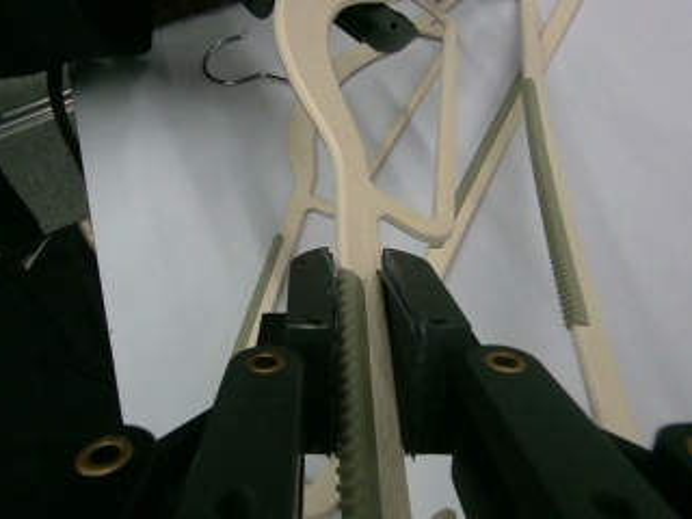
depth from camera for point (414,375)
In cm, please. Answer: Around 7.7 centimeters.
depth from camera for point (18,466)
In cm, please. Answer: Around 24.3 centimeters.
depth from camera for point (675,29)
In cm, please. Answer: Around 29.5 centimeters.
